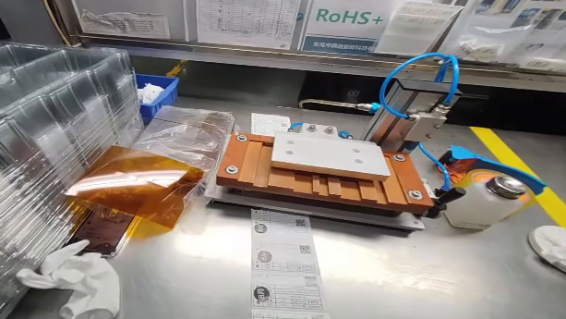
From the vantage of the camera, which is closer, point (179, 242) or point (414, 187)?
point (179, 242)

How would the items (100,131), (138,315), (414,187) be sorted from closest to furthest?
(138,315) → (100,131) → (414,187)

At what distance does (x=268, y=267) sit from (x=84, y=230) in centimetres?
27.7

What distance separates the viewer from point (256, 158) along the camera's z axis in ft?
1.533

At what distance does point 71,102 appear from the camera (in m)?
0.313

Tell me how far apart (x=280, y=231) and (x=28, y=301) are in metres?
0.334

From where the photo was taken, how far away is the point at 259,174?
0.444m

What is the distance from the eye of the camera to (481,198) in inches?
19.54

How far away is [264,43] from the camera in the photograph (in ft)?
1.972

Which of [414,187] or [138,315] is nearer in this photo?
[138,315]

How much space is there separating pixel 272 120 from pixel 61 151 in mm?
456

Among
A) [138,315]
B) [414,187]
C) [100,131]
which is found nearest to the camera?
[138,315]

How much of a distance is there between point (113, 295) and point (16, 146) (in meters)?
0.253

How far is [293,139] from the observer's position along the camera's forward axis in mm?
477

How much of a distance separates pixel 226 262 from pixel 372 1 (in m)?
0.636

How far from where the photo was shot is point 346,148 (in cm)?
48.0

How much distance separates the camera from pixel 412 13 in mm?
536

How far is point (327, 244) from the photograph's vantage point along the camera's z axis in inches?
18.65

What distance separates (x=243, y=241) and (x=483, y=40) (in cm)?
65.4

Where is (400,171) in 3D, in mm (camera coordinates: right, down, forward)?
(178, 21, 498)

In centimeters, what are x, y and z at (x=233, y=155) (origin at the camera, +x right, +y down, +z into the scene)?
(-8.0, -0.9, 45.9)

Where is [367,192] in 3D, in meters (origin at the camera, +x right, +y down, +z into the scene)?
(0.117, 0.059, 0.457)
